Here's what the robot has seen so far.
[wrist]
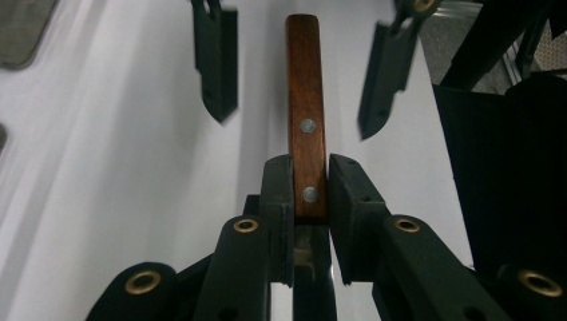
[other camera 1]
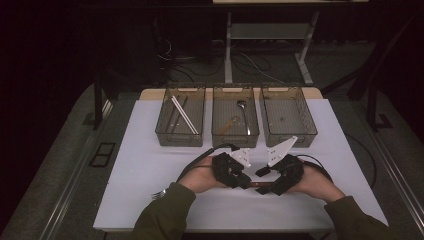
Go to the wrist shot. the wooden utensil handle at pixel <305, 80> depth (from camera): 102 mm
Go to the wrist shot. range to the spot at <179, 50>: 195 mm
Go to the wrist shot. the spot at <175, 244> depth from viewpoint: 149 mm
